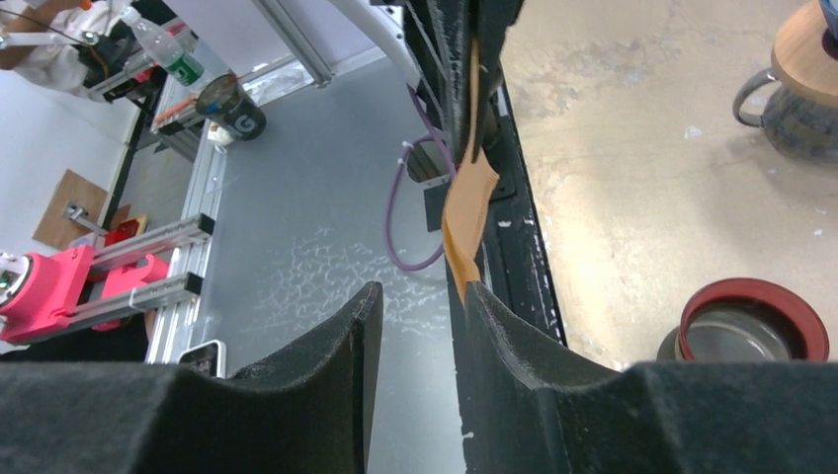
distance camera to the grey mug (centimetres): 38
